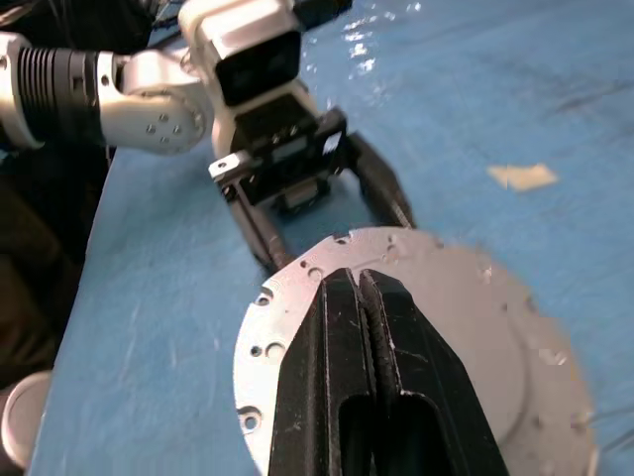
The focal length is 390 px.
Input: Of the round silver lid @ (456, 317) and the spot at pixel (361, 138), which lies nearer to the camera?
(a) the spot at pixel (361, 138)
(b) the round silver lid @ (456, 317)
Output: b
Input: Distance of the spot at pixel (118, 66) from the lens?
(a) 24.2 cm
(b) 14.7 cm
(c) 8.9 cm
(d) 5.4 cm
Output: a
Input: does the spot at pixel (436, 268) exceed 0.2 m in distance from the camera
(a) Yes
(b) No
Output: b
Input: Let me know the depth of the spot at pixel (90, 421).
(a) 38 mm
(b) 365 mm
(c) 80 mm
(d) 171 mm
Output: d
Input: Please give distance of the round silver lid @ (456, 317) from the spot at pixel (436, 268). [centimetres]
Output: 1.6 cm.
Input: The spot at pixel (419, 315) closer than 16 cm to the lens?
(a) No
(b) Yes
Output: b
